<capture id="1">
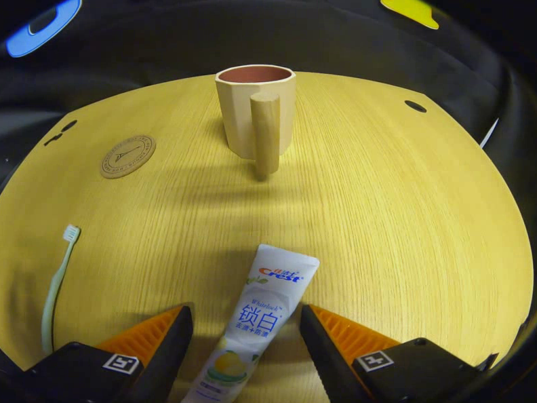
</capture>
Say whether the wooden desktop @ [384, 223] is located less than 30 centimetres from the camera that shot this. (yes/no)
Yes.
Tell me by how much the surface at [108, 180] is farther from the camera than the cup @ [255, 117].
About 7.7 centimetres.
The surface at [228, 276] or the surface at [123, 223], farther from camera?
The surface at [123, 223].
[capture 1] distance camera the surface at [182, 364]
About 11.0 centimetres.
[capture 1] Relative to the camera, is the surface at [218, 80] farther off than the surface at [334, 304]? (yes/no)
Yes.
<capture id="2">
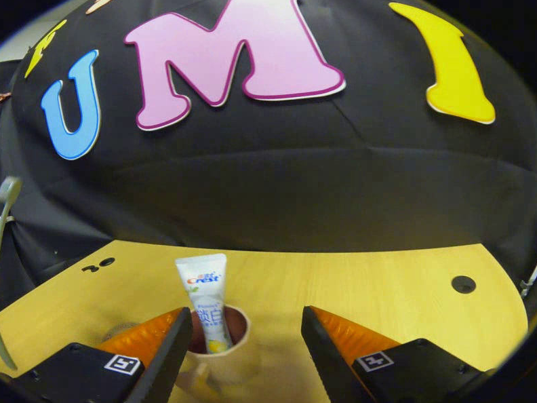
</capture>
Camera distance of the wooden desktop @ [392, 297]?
About 26.2 centimetres.
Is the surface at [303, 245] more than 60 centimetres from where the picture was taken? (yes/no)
No.
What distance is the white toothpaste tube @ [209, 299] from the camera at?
About 16.8 centimetres.
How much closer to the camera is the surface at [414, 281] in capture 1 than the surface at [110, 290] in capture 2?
19.8 centimetres.
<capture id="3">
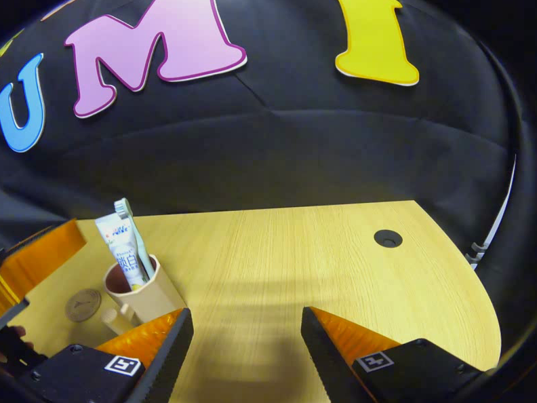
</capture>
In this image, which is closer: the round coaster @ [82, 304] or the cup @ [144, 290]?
The cup.
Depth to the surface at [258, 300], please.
About 25.3 centimetres.
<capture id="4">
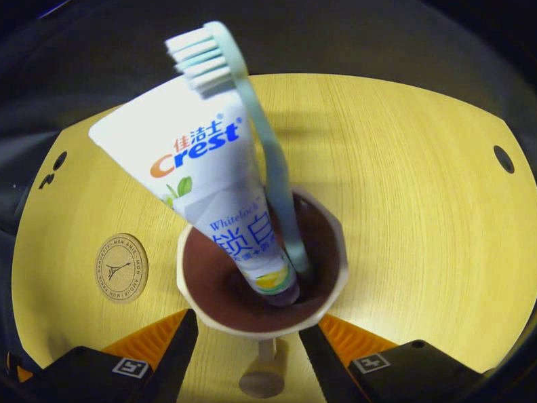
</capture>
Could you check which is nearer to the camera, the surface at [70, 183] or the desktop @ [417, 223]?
The desktop @ [417, 223].
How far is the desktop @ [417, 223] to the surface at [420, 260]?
About 4.0 centimetres.
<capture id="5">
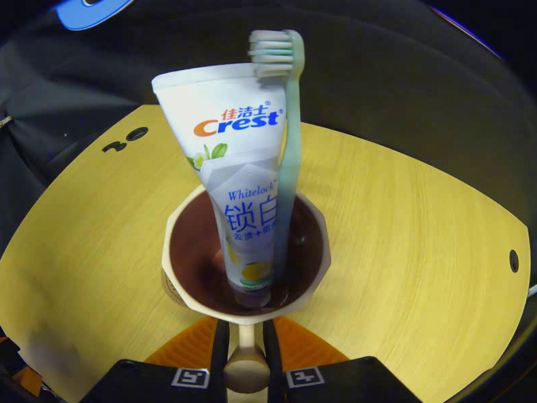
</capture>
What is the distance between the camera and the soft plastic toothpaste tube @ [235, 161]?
About 7.6 centimetres.
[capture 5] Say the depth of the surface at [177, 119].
About 6.7 centimetres.
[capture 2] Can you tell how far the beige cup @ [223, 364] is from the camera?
About 14.1 centimetres.
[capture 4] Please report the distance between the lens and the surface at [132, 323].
About 16.5 centimetres.
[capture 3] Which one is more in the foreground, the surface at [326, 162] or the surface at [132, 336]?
The surface at [132, 336].
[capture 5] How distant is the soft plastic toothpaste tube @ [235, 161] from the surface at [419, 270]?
About 26.8 centimetres.
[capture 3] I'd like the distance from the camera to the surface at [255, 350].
About 18.3 centimetres.
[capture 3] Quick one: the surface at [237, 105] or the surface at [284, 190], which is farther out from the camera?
The surface at [284, 190].
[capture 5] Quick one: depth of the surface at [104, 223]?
About 26.1 centimetres.
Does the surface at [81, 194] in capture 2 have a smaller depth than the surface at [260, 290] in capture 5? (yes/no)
No.
